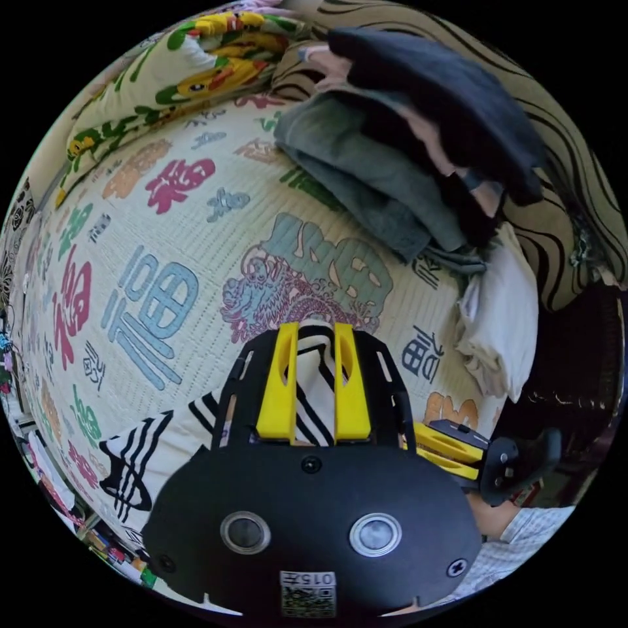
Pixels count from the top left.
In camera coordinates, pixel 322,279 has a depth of 27 cm.
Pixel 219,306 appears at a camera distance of 24 cm.
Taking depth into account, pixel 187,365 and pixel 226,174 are 36 cm apart.
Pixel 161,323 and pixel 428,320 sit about 44 cm from each other.
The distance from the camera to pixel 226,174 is 27 cm.
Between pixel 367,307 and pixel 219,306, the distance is 22 cm.
